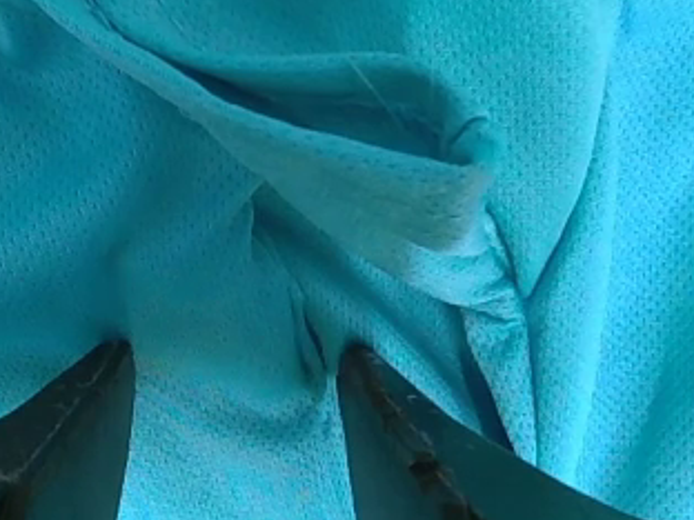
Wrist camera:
* **the surface at (559, 181) distance from the surface at (519, 152) (centimetres):** 0.8
* **the surface at (559, 181) depth value (centimetres):** 13.3
* **deeper of the surface at (657, 350) and the surface at (156, 212):** surface at (657, 350)
